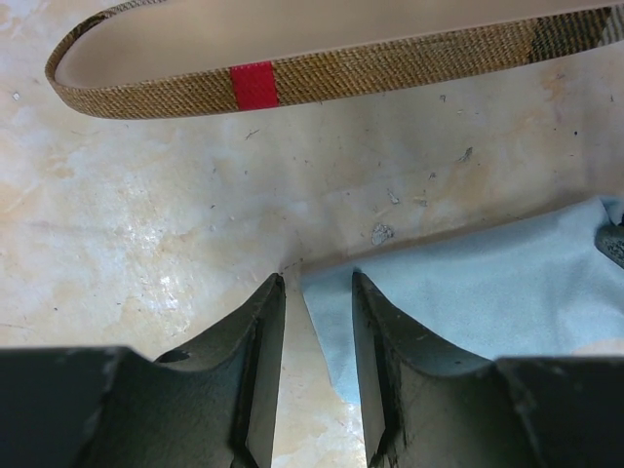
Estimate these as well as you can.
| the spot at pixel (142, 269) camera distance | 0.150 meters |
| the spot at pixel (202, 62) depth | 0.132 meters |
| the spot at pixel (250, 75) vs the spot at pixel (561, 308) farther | The spot at pixel (561, 308) |
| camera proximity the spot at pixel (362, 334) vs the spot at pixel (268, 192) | The spot at pixel (362, 334) |
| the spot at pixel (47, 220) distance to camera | 0.145 meters |
